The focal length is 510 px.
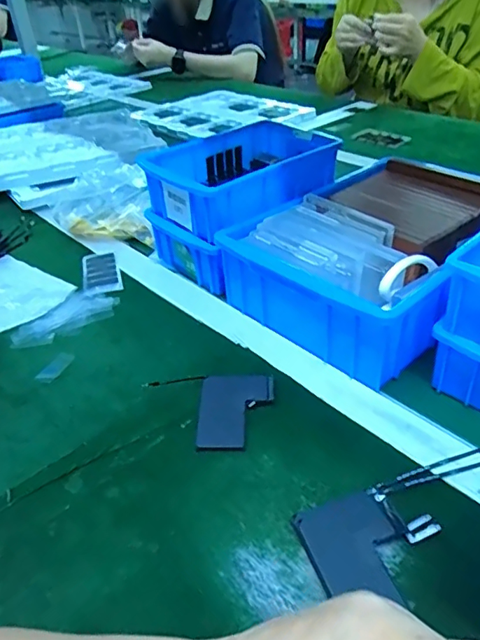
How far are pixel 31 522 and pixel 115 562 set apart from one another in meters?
0.07

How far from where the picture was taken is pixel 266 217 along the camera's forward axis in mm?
515

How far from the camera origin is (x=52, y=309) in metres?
0.55

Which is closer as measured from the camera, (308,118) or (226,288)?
(226,288)

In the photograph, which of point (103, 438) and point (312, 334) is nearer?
point (103, 438)

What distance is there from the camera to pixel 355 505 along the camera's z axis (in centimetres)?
32.7

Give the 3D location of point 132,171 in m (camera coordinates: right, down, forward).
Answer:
(-0.138, -0.191, 0.656)

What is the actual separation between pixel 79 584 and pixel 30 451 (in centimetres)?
11.8

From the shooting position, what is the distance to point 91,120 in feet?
3.42

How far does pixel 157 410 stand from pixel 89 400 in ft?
0.20

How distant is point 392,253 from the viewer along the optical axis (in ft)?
1.52

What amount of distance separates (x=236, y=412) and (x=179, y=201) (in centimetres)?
25.2

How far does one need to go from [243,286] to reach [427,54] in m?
0.93

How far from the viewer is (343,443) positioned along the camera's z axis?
380 mm

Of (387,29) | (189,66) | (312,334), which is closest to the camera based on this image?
(312,334)

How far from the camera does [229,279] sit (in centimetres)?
52.1

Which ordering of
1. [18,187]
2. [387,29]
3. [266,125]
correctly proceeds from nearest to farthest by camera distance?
[266,125], [18,187], [387,29]

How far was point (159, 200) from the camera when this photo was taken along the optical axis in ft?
1.86

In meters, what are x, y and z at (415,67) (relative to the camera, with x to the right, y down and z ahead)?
(0.393, -0.563, 1.142)

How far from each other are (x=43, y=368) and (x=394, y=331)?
0.31 metres

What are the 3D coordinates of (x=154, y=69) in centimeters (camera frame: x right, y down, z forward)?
(-25.8, -75.2, 153.8)

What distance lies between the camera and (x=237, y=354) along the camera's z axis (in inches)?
18.55

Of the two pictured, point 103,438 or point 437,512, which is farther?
point 103,438
